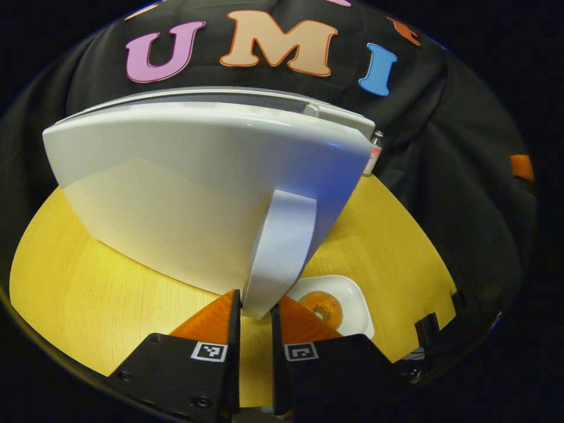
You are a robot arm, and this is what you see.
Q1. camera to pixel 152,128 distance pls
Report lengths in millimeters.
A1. Roughly 68 millimeters.

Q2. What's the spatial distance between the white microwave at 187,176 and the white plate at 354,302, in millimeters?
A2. Roughly 267 millimeters.

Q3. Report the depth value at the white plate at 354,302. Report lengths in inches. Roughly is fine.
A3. Roughly 9 inches.

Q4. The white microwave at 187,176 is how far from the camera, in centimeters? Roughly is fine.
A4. Roughly 9 centimeters.

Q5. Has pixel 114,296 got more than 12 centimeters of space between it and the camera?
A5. Yes.

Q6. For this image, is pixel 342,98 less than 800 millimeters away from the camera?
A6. Yes.

